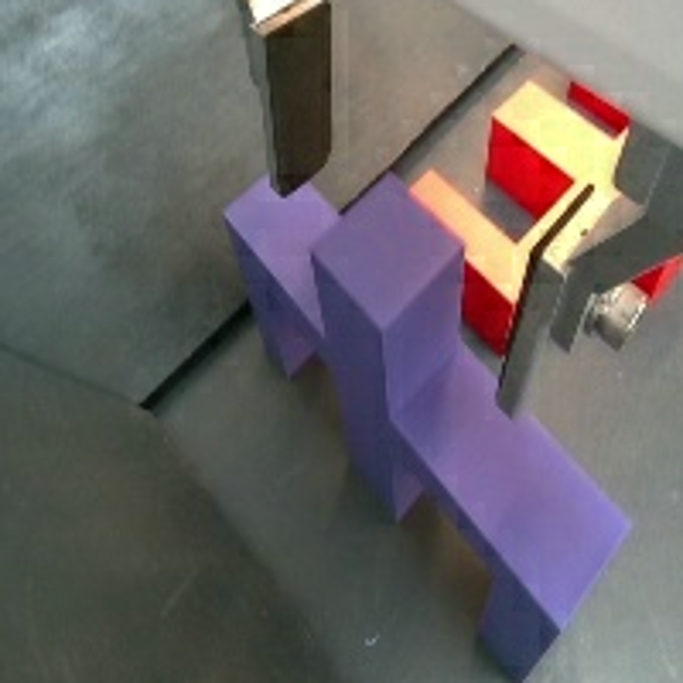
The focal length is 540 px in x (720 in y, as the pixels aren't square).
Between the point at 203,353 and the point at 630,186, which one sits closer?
the point at 630,186

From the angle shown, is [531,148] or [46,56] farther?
[531,148]

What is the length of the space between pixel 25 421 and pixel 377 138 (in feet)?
0.639

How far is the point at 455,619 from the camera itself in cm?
19.5

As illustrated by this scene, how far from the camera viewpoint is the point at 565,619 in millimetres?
129

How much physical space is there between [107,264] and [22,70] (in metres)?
0.066

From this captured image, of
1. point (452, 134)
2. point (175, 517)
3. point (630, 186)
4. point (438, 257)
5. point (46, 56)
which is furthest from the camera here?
point (452, 134)

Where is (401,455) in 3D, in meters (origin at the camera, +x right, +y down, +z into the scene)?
(0.019, 0.028, 0.170)

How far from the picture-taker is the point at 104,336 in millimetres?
237

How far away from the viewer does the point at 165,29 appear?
0.813 ft

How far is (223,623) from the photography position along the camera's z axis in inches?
6.87

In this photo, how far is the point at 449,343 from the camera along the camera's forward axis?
16.2cm

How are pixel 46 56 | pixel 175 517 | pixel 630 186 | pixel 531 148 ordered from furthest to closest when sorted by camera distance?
1. pixel 531 148
2. pixel 46 56
3. pixel 175 517
4. pixel 630 186

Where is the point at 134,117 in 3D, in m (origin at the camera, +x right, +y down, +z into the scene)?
(-0.091, -0.074, 0.242)

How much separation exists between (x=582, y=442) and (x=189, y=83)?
21.2 cm

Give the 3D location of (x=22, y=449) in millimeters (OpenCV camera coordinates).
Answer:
(-108, 28, 184)

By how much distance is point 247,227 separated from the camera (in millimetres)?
200

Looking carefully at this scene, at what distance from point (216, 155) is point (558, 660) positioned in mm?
216

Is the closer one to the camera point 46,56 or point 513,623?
point 513,623

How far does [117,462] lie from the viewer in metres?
0.205

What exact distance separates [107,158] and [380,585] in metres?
0.178

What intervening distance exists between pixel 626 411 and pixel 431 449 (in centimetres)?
12.0

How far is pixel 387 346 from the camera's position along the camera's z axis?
138 mm
